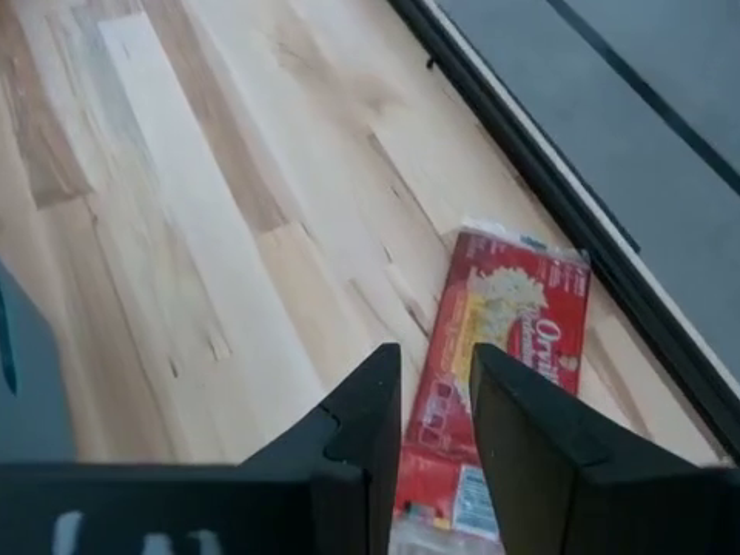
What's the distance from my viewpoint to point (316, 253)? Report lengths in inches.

14.8 inches.

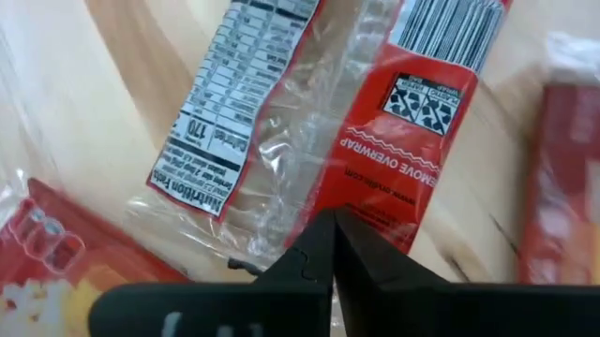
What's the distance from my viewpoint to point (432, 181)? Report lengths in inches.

3.9 inches.

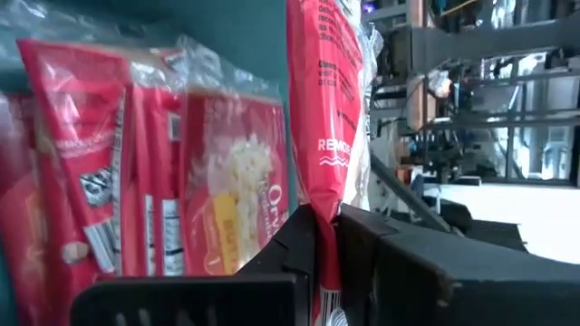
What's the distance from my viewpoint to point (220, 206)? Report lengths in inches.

6.8 inches.

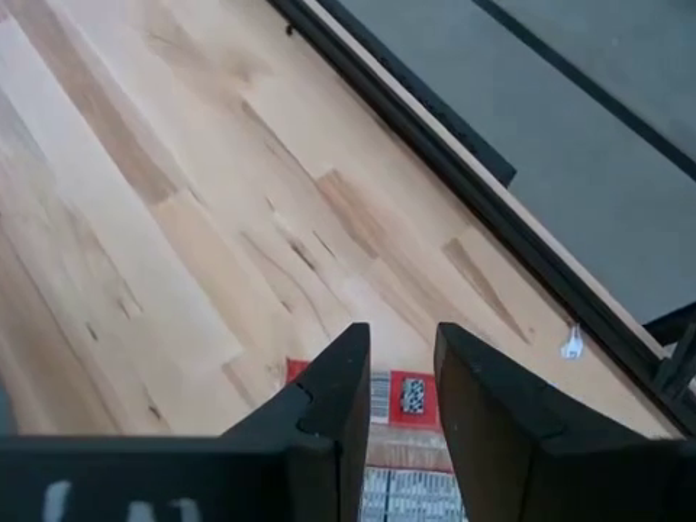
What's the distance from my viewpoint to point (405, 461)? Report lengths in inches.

12.2 inches.

